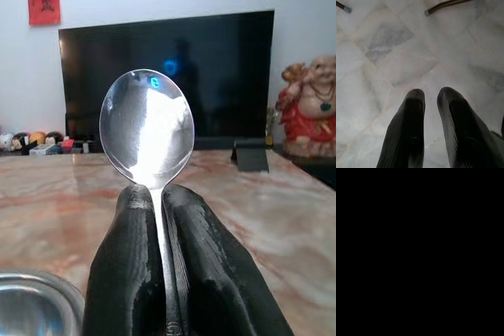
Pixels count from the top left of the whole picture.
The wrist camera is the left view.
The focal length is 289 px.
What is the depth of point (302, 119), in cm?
135.2
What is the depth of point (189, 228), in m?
0.073
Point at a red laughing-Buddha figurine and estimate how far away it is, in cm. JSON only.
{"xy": [316, 103], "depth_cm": 131.8}
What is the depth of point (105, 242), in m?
0.071
